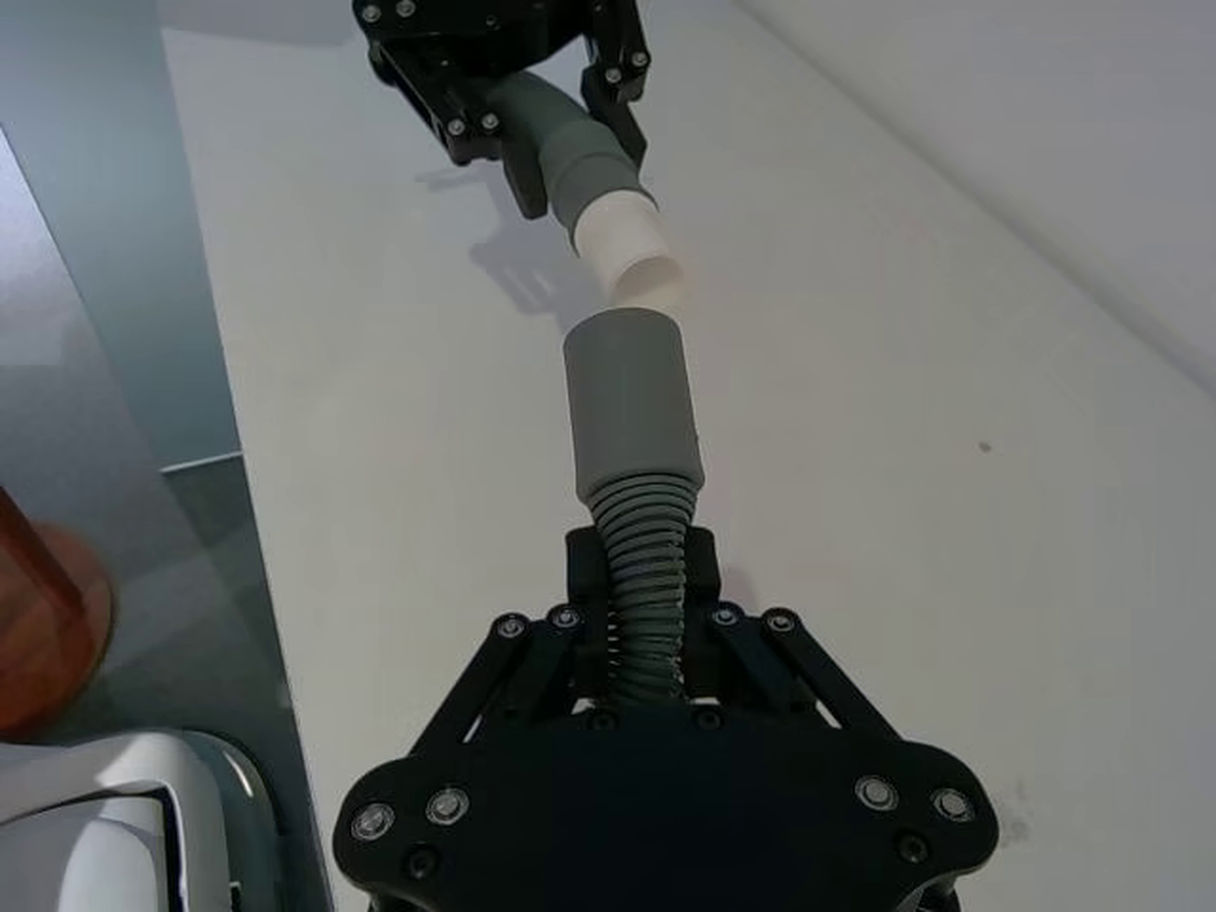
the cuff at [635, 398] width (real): 2.7 cm
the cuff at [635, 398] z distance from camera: 16.7 cm
